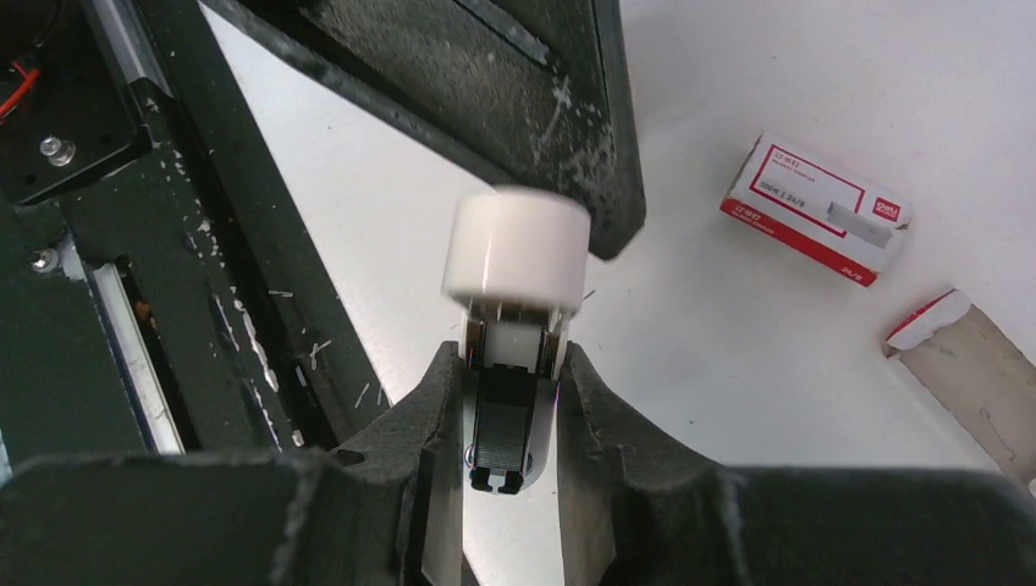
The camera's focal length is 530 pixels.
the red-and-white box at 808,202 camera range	8 in
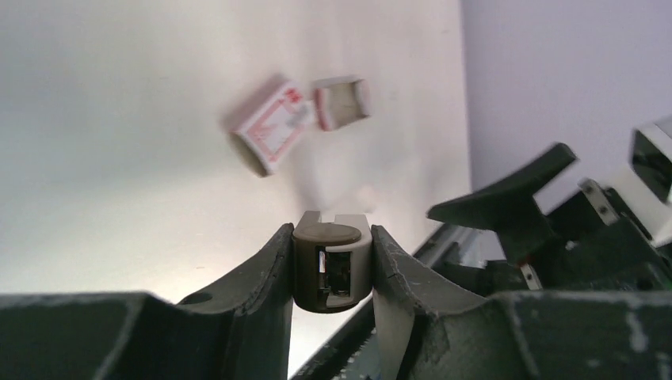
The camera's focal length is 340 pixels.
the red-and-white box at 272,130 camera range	9 in
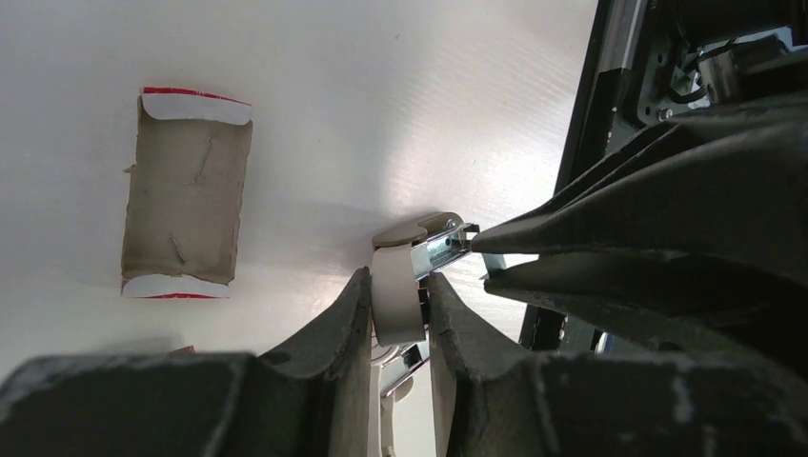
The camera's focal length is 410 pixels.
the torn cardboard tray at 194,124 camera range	6 in
